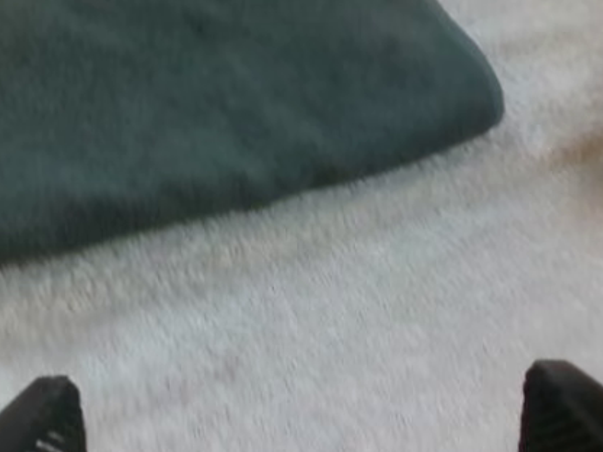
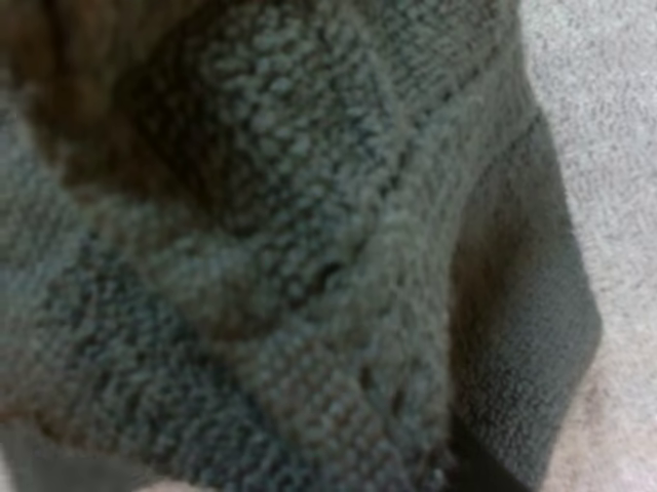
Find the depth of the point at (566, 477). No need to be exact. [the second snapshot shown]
20 centimetres
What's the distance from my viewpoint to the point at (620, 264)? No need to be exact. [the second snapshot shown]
19 centimetres
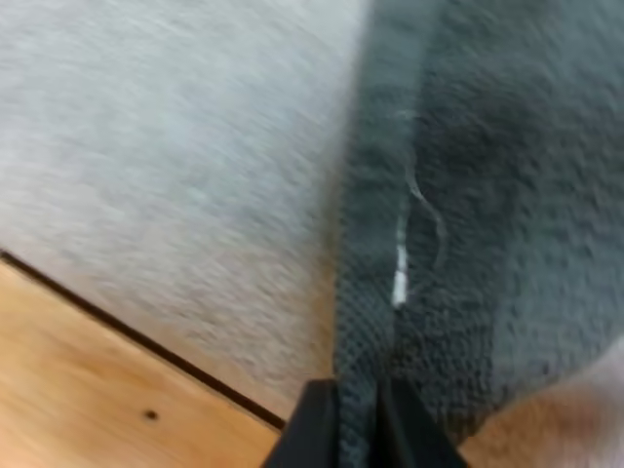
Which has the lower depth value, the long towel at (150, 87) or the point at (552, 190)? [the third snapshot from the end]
the long towel at (150, 87)
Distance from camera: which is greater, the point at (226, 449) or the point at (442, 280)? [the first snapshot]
the point at (442, 280)
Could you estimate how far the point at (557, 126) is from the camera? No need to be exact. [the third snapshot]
14 centimetres
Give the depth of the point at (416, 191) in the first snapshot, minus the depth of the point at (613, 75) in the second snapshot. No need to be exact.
27 centimetres
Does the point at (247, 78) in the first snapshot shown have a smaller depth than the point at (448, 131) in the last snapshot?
no
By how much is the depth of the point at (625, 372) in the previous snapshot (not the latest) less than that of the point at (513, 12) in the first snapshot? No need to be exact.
33 centimetres
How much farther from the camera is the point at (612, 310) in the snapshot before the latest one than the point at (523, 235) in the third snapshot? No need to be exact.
5 centimetres
